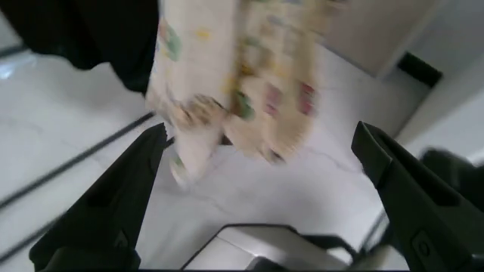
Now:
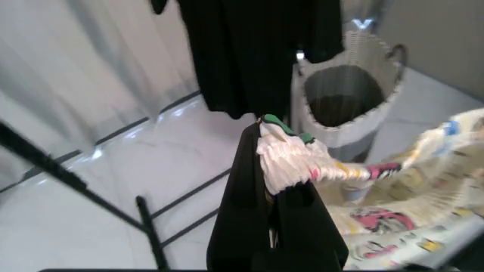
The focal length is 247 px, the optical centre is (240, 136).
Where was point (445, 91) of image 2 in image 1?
[329, 56]
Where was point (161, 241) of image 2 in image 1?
out of view
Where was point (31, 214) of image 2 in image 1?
out of view
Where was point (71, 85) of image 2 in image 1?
out of view
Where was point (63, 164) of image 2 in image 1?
out of view
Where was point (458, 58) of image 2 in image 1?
[339, 22]
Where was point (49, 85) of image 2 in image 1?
out of view
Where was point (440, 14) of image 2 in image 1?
out of view
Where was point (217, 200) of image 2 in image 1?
[72, 195]
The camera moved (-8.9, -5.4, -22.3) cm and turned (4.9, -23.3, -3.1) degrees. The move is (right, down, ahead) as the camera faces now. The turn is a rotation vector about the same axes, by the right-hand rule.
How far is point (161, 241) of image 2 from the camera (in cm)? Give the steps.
Match in image 1: out of view, so can't triangulate
Depth ~ 101.5 cm
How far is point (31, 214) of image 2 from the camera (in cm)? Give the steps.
Match in image 1: out of view, so can't triangulate
Depth ~ 120.1 cm
